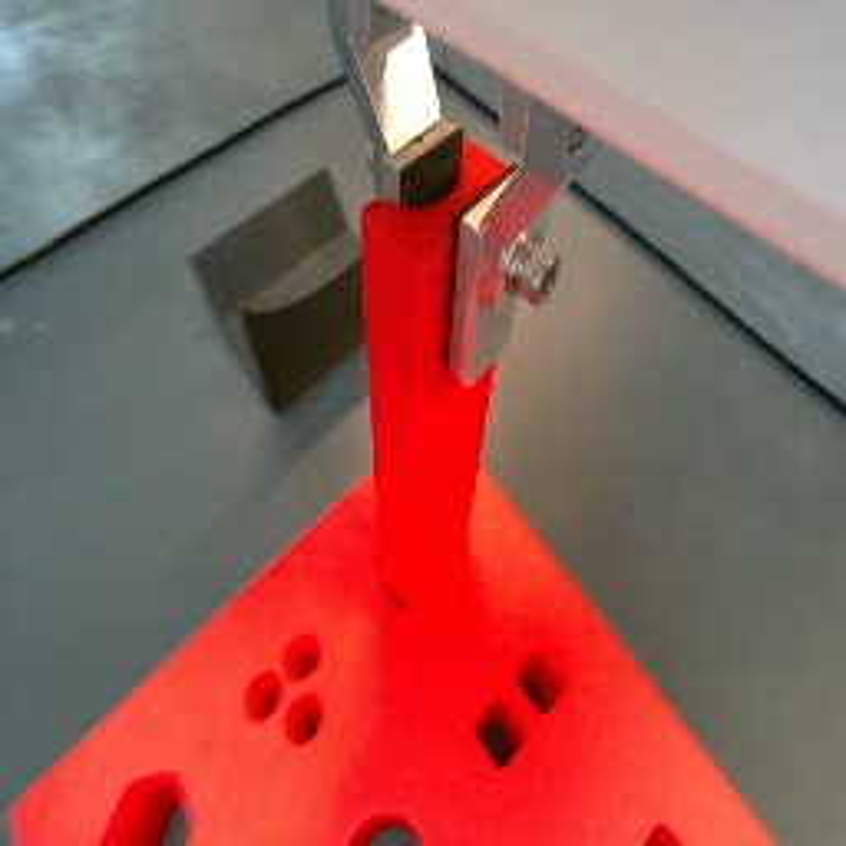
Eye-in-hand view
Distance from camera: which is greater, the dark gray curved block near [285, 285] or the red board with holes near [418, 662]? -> dark gray curved block
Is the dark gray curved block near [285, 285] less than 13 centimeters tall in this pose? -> Yep
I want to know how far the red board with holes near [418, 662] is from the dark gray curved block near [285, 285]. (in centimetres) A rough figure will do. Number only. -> 25
